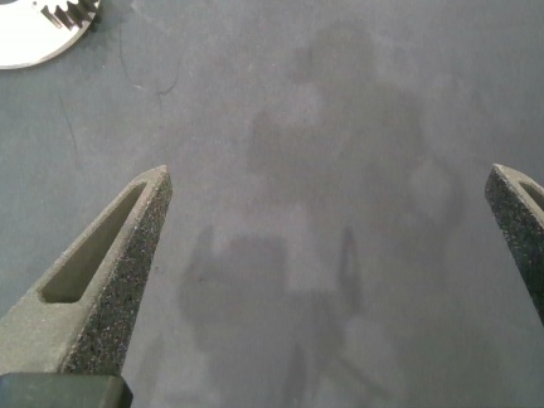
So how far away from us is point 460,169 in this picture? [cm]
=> roughly 31.4 cm
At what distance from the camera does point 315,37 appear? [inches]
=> roughly 12.4 in
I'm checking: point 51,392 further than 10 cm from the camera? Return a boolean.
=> false
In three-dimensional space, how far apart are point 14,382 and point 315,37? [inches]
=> roughly 12.0 in
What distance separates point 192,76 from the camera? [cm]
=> roughly 30.7 cm
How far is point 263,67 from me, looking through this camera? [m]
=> roughly 0.310 m
